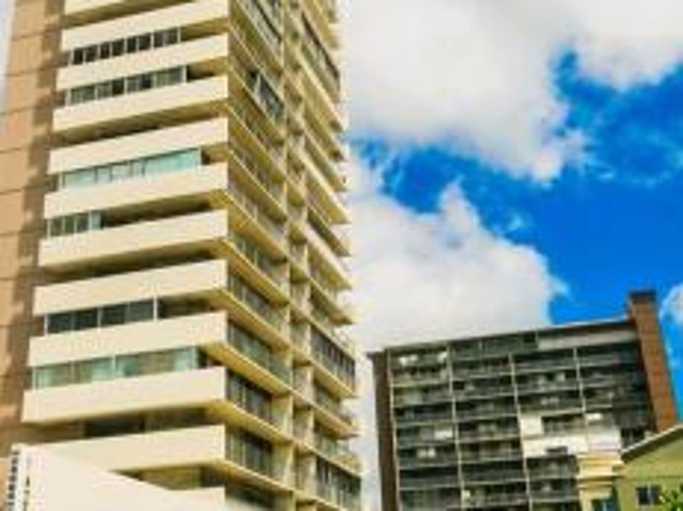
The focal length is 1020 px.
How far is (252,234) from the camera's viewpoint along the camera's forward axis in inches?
2090

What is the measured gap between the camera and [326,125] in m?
69.3

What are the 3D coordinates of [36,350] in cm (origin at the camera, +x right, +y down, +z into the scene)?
(-1395, 424, 4563)

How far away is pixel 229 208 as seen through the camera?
49.3m

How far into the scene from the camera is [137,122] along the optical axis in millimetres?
51016

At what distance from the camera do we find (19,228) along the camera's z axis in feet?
164

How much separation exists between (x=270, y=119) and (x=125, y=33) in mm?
9606

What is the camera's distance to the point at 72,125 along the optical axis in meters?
49.8

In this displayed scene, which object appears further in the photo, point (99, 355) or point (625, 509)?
point (625, 509)

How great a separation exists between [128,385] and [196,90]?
49.4 feet

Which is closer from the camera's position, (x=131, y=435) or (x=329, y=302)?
(x=131, y=435)

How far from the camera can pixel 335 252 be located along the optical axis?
68.8 meters

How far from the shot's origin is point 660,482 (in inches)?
3003

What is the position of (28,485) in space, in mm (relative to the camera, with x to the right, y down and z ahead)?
(-7726, 5573, 24798)

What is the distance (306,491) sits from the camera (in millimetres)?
54134

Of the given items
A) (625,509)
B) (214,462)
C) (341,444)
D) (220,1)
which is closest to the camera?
(214,462)

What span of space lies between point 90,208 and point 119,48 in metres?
9.35

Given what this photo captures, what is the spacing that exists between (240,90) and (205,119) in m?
3.31

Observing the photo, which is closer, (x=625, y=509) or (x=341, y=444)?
(x=341, y=444)

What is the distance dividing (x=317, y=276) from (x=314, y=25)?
1808cm

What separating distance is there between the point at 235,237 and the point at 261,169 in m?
4.65

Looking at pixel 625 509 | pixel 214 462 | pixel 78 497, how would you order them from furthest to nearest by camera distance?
pixel 625 509, pixel 214 462, pixel 78 497

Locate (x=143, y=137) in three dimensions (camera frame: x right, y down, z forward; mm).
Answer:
(-9870, -5855, 49077)
